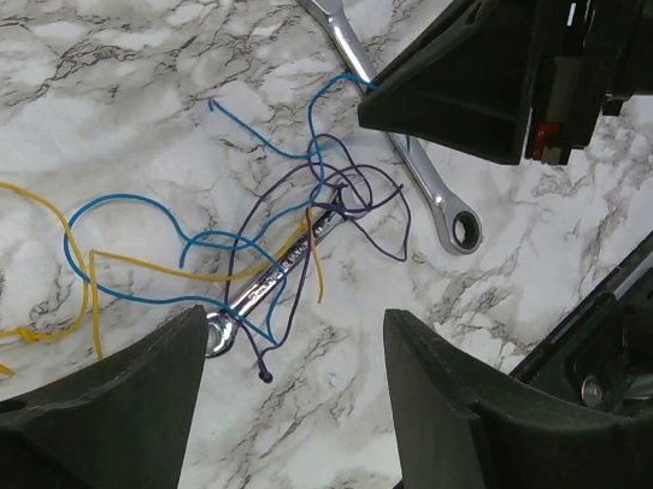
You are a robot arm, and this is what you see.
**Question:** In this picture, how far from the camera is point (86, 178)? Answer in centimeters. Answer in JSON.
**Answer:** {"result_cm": 22.9}

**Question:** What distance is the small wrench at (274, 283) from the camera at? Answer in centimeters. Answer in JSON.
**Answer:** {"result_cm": 27.4}

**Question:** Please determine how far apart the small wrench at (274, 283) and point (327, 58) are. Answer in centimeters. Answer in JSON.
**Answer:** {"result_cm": 15.3}

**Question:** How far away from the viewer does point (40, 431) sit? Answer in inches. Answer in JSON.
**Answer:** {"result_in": 2.4}

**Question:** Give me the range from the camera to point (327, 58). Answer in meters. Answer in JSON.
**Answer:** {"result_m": 0.313}

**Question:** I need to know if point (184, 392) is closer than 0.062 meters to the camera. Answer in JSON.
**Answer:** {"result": false}

